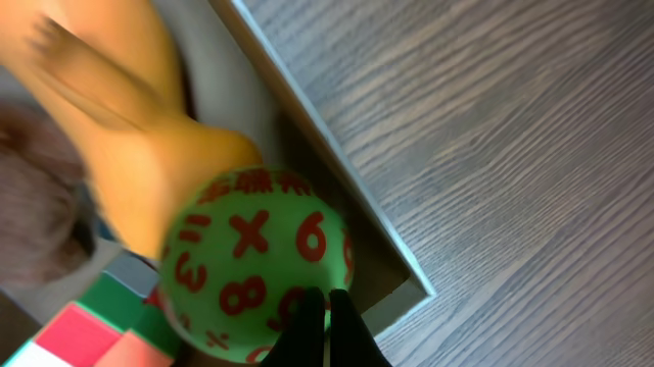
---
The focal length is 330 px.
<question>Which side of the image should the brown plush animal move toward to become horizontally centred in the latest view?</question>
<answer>right</answer>
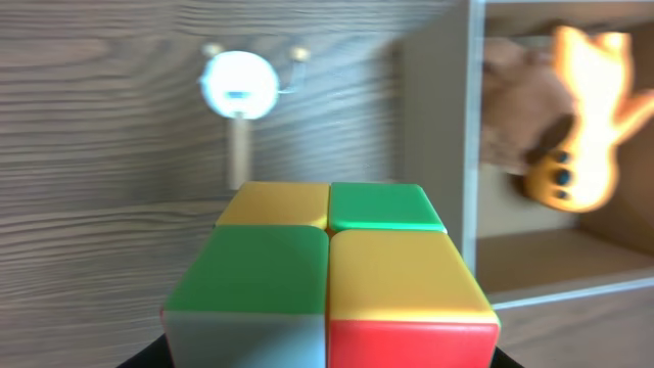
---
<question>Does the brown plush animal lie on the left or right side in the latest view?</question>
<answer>right</answer>
